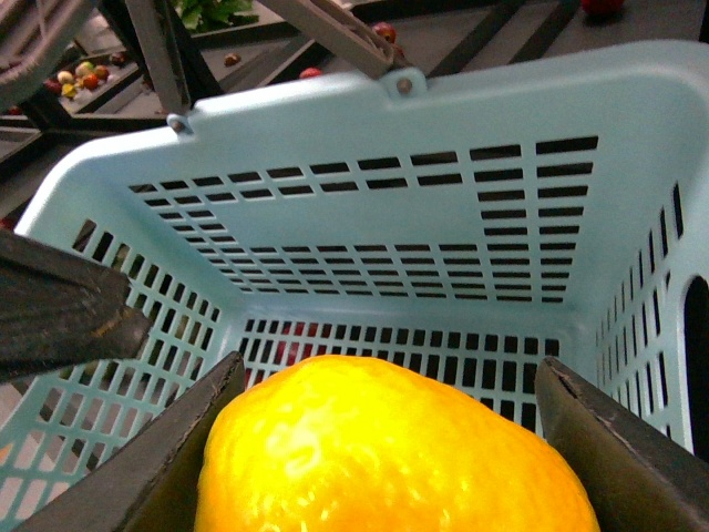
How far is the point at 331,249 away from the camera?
322 millimetres

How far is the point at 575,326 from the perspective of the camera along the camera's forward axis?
1.022ft

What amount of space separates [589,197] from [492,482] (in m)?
0.196

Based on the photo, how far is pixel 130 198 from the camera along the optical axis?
0.316 meters

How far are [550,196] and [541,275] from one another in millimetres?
77

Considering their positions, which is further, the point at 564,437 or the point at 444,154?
the point at 444,154

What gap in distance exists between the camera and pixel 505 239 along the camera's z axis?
262mm

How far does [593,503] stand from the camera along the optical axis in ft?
0.258

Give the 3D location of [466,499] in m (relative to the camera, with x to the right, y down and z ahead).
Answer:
(0.015, 0.031, 0.060)

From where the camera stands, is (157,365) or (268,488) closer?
(268,488)

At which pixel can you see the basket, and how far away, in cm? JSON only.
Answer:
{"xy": [443, 121], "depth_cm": 20.2}

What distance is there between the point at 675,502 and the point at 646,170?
0.169 meters

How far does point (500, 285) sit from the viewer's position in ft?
1.018

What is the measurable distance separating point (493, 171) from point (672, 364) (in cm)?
11.4

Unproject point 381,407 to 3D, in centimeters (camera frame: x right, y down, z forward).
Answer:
(0.4, 2.1, 6.8)

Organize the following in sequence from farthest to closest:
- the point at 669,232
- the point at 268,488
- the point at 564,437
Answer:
the point at 669,232 > the point at 564,437 > the point at 268,488

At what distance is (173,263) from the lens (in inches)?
14.25

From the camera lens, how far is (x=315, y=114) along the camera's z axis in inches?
8.65
